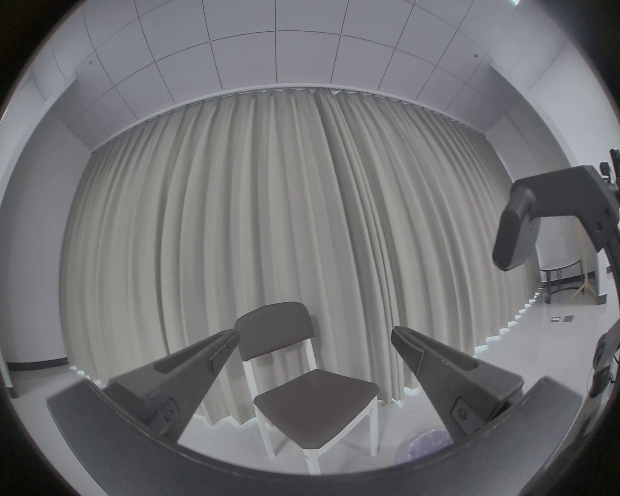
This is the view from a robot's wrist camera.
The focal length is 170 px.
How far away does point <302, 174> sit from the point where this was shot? 1.084 m
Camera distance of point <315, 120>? 1.227 m
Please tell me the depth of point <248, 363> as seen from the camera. 0.582 m
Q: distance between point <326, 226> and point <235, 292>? 0.685 m
